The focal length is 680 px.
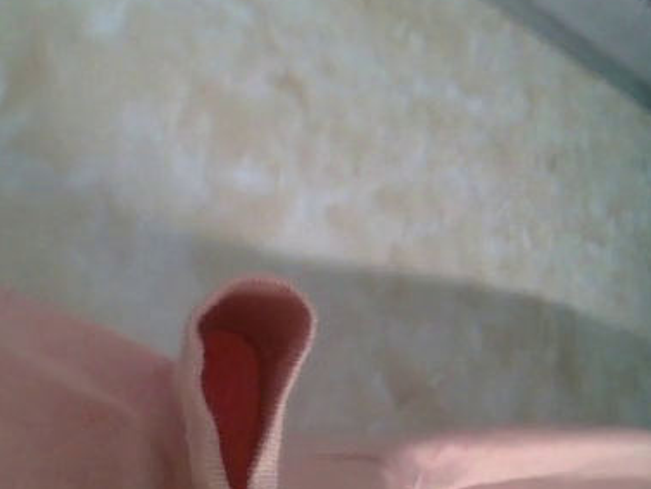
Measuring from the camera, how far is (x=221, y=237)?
305 mm

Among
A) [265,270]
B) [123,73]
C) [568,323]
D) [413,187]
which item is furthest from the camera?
[568,323]

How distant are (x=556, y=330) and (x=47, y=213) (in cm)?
34.8

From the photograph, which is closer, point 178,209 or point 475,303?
point 178,209

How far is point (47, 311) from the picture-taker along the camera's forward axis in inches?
9.30

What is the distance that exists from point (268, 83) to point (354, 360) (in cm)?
14.3

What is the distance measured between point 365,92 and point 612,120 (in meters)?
0.260

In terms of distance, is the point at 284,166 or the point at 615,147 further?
the point at 615,147

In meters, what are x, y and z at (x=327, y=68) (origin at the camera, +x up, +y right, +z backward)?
(0.090, 0.000, -0.362)

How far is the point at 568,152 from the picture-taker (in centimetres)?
50.6

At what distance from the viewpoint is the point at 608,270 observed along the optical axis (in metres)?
0.526

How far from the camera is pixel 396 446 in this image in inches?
13.78

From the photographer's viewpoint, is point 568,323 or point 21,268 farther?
point 568,323

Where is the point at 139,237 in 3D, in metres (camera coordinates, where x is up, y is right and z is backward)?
(0.003, -0.077, -0.277)

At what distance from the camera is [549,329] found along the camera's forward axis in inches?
18.43

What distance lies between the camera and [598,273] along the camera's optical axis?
516mm

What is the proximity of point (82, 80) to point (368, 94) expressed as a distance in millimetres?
163

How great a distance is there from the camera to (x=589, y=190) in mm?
520

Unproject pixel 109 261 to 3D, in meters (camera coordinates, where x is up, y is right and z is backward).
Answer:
(-0.007, -0.087, -0.267)

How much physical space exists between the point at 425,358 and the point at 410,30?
0.187 metres

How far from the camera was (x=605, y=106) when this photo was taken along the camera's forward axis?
0.548m

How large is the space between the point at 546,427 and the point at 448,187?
0.172 metres

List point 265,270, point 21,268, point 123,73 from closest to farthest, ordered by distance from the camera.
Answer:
point 21,268, point 123,73, point 265,270
